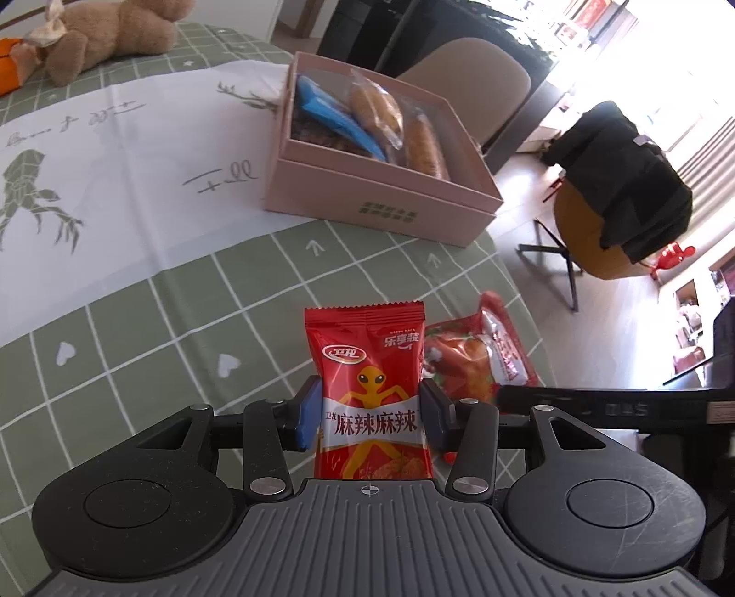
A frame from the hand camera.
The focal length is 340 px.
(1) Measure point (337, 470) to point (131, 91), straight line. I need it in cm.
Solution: 42.4 cm
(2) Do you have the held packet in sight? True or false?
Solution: true
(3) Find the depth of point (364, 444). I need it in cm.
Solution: 13.4 cm
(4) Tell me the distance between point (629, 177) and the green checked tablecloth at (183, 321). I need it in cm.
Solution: 155.0 cm
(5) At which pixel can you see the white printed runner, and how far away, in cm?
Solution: (115, 160), 21.8 cm
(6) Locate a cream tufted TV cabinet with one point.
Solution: no cream tufted TV cabinet visible
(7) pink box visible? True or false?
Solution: true
